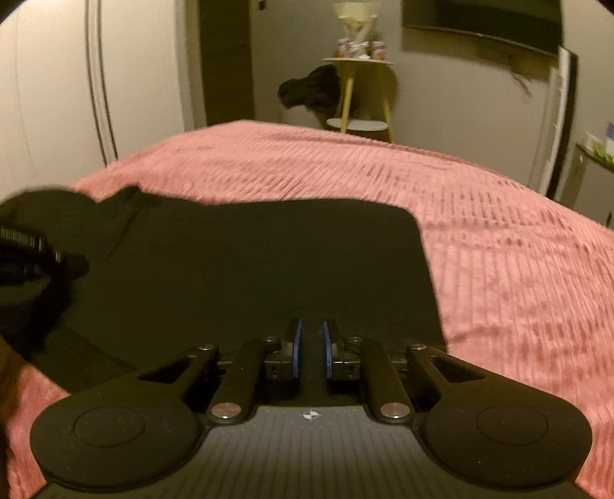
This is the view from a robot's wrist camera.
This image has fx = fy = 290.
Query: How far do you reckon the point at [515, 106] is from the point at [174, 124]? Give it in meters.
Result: about 1.829 m
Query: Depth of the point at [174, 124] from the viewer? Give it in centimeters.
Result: about 119.2 cm
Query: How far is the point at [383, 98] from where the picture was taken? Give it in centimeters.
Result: about 153.8 cm
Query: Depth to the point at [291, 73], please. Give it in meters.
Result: about 1.873 m
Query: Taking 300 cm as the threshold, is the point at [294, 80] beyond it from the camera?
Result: no
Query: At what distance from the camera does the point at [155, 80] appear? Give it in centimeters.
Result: about 100.6 cm
